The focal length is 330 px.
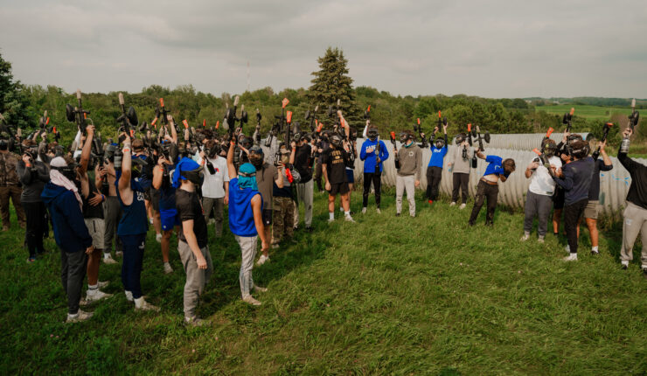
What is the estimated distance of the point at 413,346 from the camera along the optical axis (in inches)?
169

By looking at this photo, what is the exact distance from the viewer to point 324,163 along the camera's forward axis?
8.67 m

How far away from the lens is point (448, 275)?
20.0ft

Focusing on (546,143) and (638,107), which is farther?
(638,107)

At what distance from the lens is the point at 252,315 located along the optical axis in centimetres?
496

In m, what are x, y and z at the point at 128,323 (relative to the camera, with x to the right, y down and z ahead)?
(-2.76, 1.91, 4.73)

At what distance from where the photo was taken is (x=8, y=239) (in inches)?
317

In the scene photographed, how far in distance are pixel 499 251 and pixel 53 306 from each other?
26.8 feet

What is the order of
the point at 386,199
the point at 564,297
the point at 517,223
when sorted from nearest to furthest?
the point at 564,297 < the point at 517,223 < the point at 386,199

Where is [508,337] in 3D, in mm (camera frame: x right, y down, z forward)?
(2478, 1998, 4488)

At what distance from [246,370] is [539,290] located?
16.0ft

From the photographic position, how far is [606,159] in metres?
6.69

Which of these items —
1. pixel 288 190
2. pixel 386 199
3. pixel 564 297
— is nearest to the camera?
pixel 564 297

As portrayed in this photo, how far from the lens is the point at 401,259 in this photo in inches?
264

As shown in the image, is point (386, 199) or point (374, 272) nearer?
point (374, 272)

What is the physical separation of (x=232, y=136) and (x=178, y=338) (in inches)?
118

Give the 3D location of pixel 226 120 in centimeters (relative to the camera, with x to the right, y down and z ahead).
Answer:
(-151, -105, 520)

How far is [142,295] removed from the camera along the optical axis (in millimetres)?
5074

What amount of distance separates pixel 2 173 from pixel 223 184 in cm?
531

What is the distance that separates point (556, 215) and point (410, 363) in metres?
5.97

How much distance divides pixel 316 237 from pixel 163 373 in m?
4.32

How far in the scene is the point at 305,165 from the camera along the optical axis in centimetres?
812
